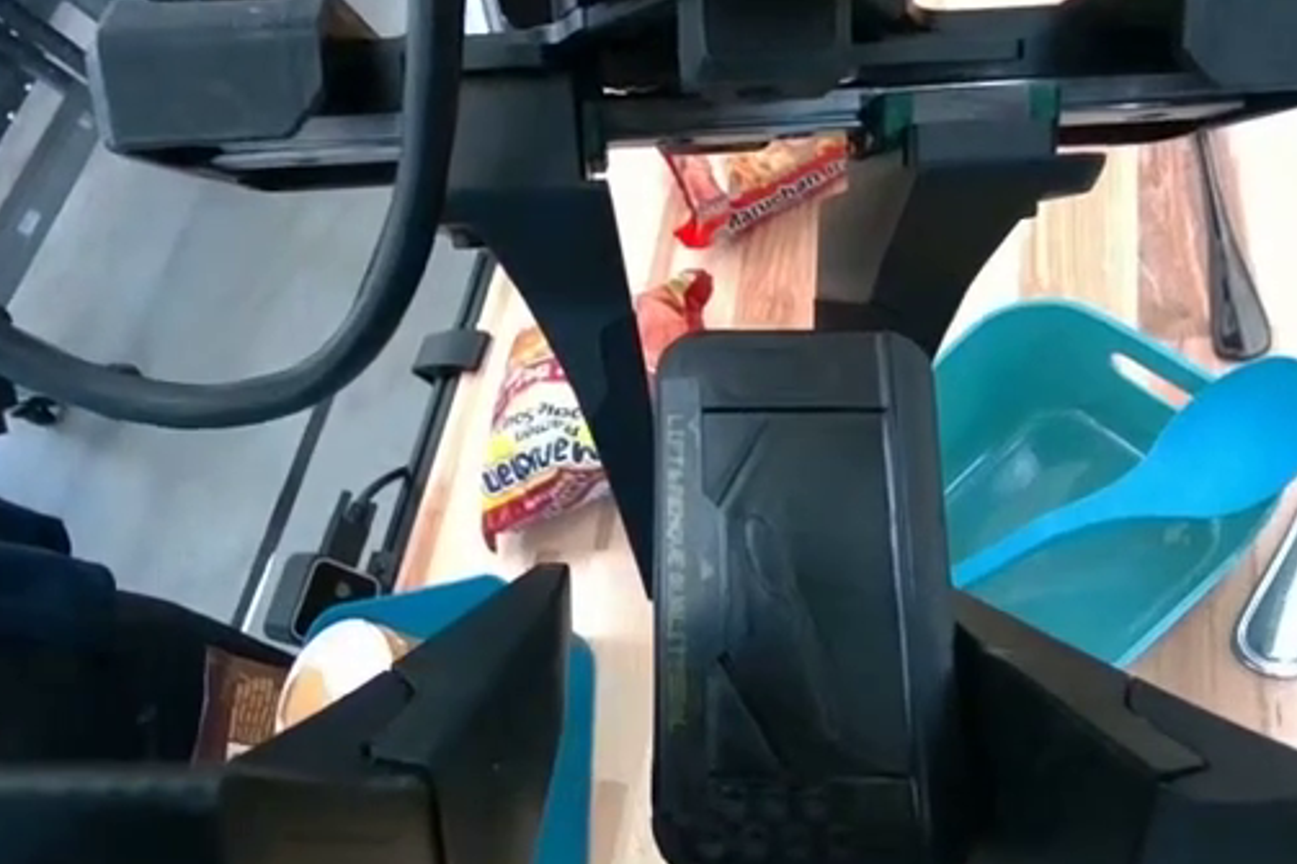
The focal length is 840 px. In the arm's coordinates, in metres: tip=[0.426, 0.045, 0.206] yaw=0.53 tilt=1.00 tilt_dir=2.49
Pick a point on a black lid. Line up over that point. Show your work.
Black lid: at (803, 586)
Where the gripper would land: (1026, 810)
Offset right in the picture ~ 0.017 m (measured in the arm's xy plane; from this camera angle, the point appears left of the landing spot)
Offset up in the picture ~ -0.009 m (measured in the arm's xy plane; from this camera angle, the point appears above the landing spot)
Picture right, in the arm's axes = (cos(yaw), sin(yaw)) = (cos(0.53), sin(0.53)) = (0.863, 0.506)
Picture up, in the arm's axes = (-sin(yaw), cos(yaw)) = (-0.506, 0.863)
Move = offset right * picture right + offset up * picture up = 0.017 * (0.863, 0.506) + (-0.009) * (-0.506, 0.863) = (0.019, 0.001) m
New position = tip + move = (0.426, 0.045) + (0.019, 0.001) = (0.445, 0.046) m
Length of the move = sqrt(0.019**2 + 0.001**2) = 0.019 m
Lined up to begin with (within 0.02 m)? 0.019 < 0.02, so yes
